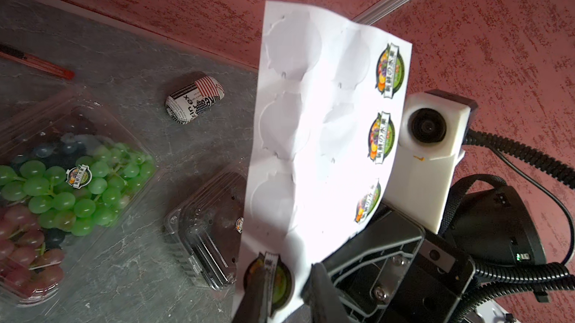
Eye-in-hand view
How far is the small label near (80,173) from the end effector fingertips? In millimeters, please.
292 mm
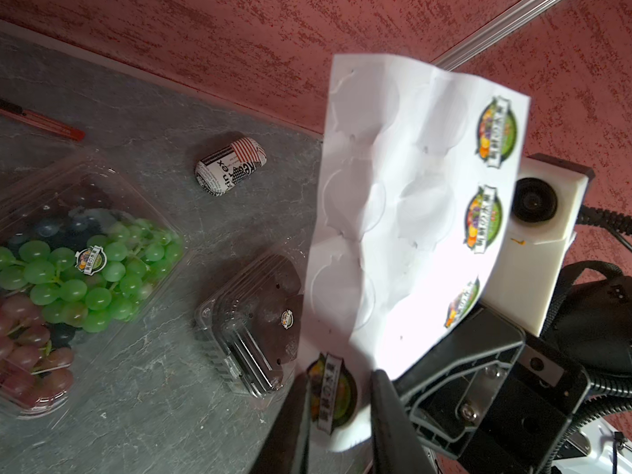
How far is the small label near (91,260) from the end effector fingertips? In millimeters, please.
282 mm
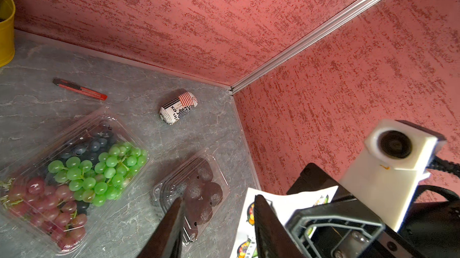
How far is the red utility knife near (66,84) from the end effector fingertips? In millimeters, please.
450 mm
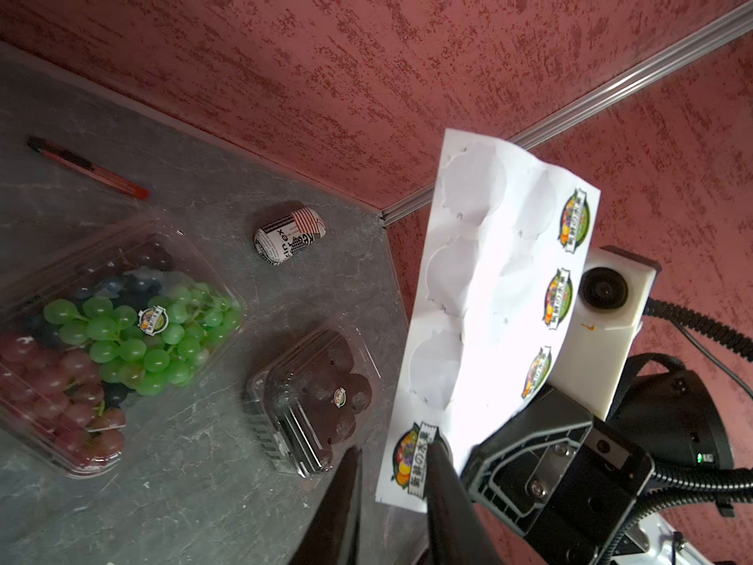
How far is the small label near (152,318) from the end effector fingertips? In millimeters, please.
281 mm
